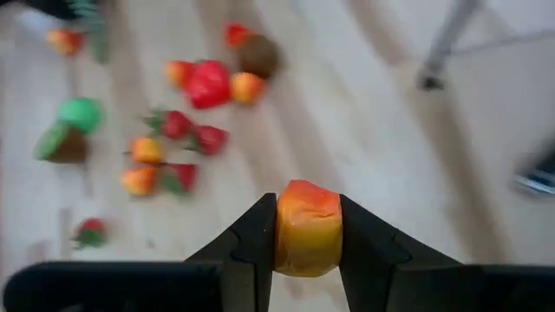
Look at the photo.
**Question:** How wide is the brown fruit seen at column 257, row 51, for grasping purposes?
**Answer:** about 49mm

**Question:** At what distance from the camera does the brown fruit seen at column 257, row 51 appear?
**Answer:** about 305mm

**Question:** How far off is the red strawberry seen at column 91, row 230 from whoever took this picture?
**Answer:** about 284mm

